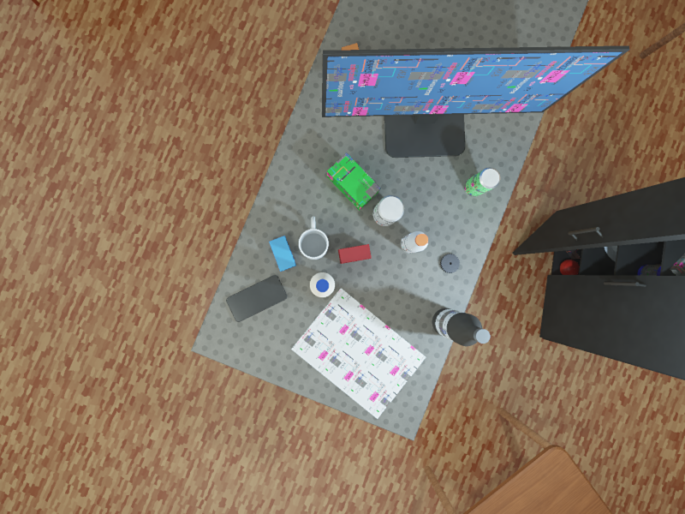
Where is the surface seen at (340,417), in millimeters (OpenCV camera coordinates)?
(-9, 641, 1941)

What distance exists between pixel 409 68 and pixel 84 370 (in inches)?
66.71

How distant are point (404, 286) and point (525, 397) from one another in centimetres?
100.4

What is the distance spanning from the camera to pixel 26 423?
188.3 centimetres

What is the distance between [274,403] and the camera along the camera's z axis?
6.335 feet

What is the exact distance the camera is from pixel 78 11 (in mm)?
1947

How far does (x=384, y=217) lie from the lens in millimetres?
1201

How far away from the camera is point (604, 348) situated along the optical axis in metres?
1.538

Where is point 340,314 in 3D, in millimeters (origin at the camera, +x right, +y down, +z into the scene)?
(-6, 156, 1309)

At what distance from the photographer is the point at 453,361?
1.971 meters

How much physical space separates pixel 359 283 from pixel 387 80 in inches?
21.25

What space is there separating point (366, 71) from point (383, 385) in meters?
0.795

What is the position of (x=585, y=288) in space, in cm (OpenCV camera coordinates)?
(85.0, 10.9, 170.3)

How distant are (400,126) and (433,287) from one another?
17.63 inches

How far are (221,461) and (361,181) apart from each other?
1.310 m

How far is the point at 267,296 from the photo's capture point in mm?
1293

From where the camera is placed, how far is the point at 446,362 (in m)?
1.969

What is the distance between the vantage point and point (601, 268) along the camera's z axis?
1784mm
